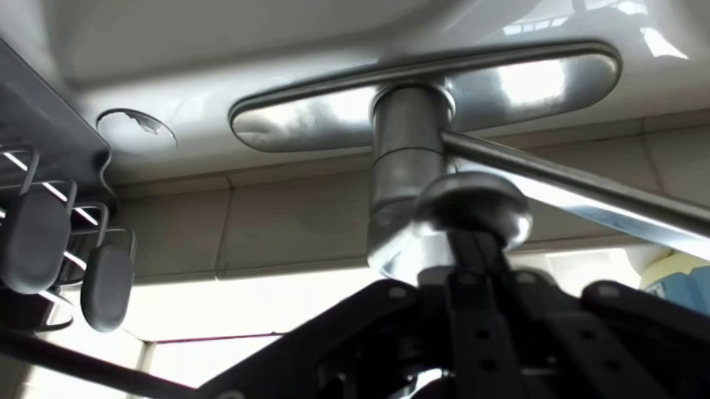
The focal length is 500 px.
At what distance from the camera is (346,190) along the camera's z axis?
0.380m

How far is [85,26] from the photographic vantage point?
0.297 metres

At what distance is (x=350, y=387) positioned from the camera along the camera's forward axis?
4.07 inches

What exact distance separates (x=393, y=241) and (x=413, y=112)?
94 mm

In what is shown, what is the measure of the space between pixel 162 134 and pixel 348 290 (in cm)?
17.5

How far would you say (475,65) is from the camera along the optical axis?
11.55 inches

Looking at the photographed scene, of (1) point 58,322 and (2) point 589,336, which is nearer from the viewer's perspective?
(2) point 589,336

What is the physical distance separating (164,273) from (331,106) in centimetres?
18.1

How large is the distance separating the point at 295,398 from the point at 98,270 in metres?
0.272

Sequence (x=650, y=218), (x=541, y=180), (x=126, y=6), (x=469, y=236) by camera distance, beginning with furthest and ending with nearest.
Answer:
(x=126, y=6), (x=541, y=180), (x=650, y=218), (x=469, y=236)

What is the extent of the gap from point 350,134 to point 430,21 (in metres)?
0.095

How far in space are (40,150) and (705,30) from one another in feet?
1.320

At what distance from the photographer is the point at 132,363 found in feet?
1.503

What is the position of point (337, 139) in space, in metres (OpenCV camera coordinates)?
(-0.012, -0.042, 0.347)

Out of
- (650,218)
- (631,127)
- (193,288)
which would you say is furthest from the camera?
(193,288)

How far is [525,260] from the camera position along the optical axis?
32.4 cm

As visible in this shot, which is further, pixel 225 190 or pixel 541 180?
pixel 225 190

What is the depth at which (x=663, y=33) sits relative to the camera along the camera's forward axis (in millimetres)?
278

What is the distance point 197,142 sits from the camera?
0.369m

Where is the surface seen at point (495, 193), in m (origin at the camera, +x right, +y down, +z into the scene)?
(0.041, -0.002, 0.143)

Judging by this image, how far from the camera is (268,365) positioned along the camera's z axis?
0.309ft

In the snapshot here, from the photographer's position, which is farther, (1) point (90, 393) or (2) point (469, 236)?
(1) point (90, 393)

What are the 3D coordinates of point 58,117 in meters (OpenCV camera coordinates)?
(-0.183, -0.051, 0.318)
